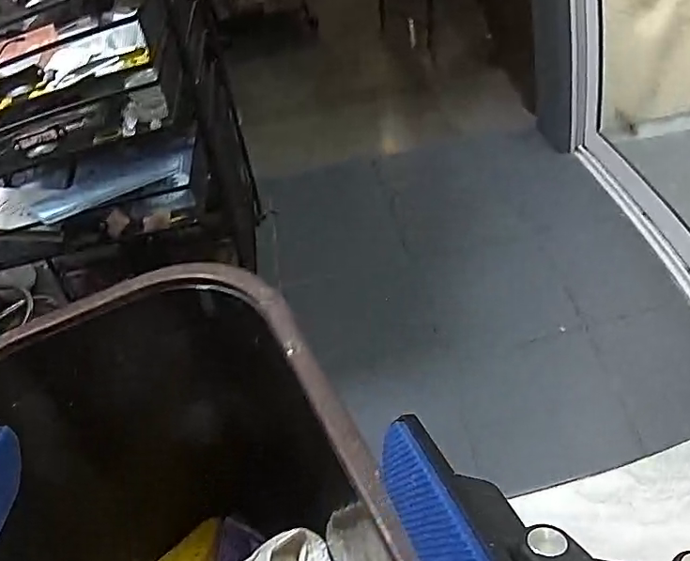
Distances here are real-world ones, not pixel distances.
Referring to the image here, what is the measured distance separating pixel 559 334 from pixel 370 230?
1.785ft

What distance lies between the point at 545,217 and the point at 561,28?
47.6cm

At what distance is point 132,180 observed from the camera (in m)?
0.740

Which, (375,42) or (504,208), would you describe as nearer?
(504,208)

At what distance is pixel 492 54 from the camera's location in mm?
2214

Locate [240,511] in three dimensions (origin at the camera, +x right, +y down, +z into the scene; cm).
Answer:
(-8.1, 19.6, 45.7)

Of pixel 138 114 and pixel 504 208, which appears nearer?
pixel 138 114

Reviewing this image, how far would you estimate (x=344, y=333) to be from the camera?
116.9cm

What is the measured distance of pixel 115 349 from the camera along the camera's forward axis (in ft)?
1.056

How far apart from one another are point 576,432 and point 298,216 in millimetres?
900

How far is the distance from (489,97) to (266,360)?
182.9 centimetres

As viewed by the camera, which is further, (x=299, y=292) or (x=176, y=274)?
(x=299, y=292)

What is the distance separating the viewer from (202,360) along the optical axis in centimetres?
34.2

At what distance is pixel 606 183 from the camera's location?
54.43 inches

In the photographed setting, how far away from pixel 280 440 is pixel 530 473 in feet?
2.163

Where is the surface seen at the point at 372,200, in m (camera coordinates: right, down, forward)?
(0.075, -0.209, 1.523)

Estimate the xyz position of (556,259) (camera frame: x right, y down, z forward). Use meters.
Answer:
(0.479, -0.045, 1.238)

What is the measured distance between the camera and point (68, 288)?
941mm

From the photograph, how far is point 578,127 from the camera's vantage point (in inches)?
57.28

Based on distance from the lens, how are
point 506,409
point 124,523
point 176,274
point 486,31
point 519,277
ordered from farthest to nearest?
point 486,31 > point 519,277 > point 506,409 > point 124,523 > point 176,274

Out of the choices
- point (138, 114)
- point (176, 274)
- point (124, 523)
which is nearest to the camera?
point (176, 274)

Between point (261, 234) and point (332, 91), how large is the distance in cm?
91.2

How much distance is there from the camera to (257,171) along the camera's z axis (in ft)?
5.679
